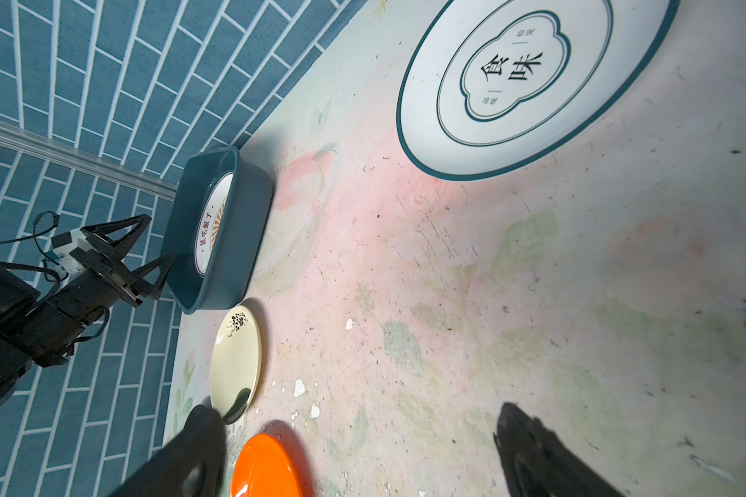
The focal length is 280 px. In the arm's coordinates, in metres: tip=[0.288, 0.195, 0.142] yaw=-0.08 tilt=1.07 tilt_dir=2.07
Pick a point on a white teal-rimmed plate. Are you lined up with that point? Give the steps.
White teal-rimmed plate: pixel (532, 81)
Going straight down, the gripper lands at: (495, 396)
Gap right in the image ≈ 0.064 m
Gap up in the image ≈ 0.201 m
Image right, in the arm's axes = (cos(yaw), sin(yaw)) = (cos(-0.08), sin(-0.08)) = (0.997, -0.080)
Image up, in the arm's axes = (-sin(yaw), cos(yaw)) = (0.080, 0.997)
Move = gap right * image right + gap up * image up = 0.064 * (0.997, -0.080) + 0.201 * (0.080, 0.997) = (0.080, 0.195) m
Goal = tip + move = (0.288, 0.195) + (0.080, 0.195) = (0.368, 0.390) m
Distance to move = sqrt(0.080^2 + 0.195^2) = 0.211 m
Lined up (within 0.02 m)? 0.211 >= 0.02, so no
